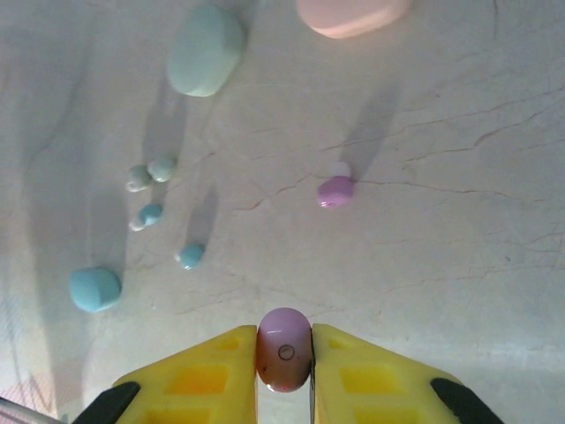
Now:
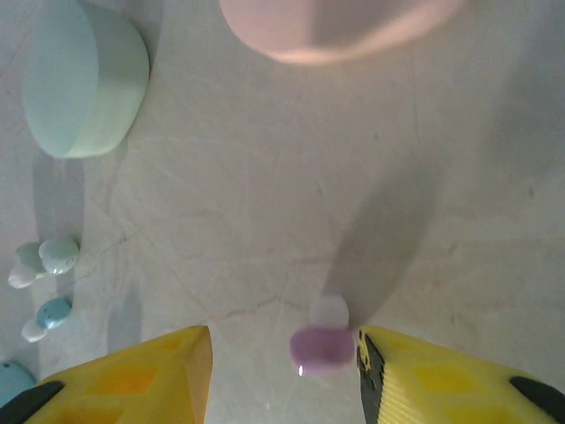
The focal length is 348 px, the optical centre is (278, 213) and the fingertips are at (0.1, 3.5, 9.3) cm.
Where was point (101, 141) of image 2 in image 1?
[211, 87]
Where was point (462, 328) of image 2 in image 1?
[407, 172]
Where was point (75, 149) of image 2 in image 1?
[196, 90]
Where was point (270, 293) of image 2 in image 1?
[306, 172]
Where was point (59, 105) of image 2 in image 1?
[193, 63]
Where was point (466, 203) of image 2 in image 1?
[410, 105]
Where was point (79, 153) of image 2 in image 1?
[196, 93]
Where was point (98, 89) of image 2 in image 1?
[219, 54]
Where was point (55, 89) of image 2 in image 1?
[192, 55]
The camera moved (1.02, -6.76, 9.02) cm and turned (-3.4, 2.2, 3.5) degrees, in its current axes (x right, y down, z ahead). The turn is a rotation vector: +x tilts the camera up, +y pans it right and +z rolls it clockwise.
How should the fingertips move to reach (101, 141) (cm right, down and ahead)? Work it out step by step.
Same point in image 1: (211, 87)
Lens distortion: small
With the camera's turn undone = (211, 87) rotated by (3.4, -2.2, -3.5) degrees = (187, 67)
Parallax in x = 187 - 101 = 86 px
Pixels from centre = 187 - 278 = -91 px
Depth = (focal length * move right - pixels from centre * move ahead) / parallax = (348 * 1.02 - (-91) * 9.02) / 86 = (354.96 - (-820.82)) / 86 = 1175.78 / 86 = 13.7 cm
Right of the camera = (x - centre x) * depth / focal length = (101 - 278) * 13.7 / 348 = -7.0 cm
Down from the camera = (y - centre y) * depth / focal length = (141 - 213) * 13.7 / 348 = -2.8 cm
Offset = (right, down, depth) - fingertips = (-7.0, -2.8, 13.7) - (0.1, 3.5, 9.3) = (-7.1, -6.3, 4.4) cm
Is that point where the fingertips would close? no
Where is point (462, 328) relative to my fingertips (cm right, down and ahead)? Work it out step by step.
Same point in image 1: (407, 172)
Lens distortion: small
With the camera's turn undone = (407, 172) rotated by (3.4, -2.2, -3.5) degrees = (390, 144)
Parallax in y = 144 - 328 = -184 px
Pixels from centre = 144 - 213 = -69 px
Depth = (focal length * move down - pixels from centre * move ahead) / parallax = (348 * (-6.76) - (-69) * 9.02) / (-184) = (-2352.48 - (-622.38)) / (-184) = -1730.1 / (-184) = 9.4 cm
Right of the camera = (x - centre x) * depth / focal length = (462 - 278) * 9.4 / 348 = 5.0 cm
Down from the camera = (y - centre y) * depth / focal length = (328 - 213) * 9.4 / 348 = 3.1 cm
Offset = (right, down, depth) - fingertips = (5.0, 3.1, 9.4) - (0.1, 3.5, 9.3) = (4.9, -0.4, 0.1) cm
Is that point where the fingertips would close? maybe
